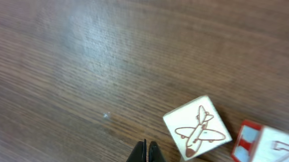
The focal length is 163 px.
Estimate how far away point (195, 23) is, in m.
0.129
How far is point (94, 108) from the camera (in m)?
0.140
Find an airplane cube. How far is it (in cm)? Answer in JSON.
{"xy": [196, 127], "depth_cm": 9.5}
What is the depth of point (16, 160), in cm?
15.2
